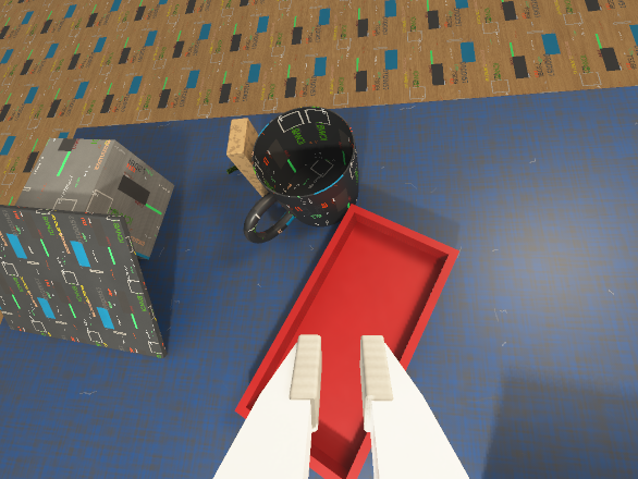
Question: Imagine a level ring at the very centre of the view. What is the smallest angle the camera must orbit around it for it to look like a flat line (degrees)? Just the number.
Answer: 68

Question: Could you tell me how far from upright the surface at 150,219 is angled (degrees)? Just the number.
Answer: 0

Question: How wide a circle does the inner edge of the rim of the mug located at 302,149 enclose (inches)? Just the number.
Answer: 3.3

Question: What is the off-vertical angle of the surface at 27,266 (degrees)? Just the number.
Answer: 43

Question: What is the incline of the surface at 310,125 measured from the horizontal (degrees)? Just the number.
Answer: 87

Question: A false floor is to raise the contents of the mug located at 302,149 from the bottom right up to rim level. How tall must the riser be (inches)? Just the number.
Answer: 3.0

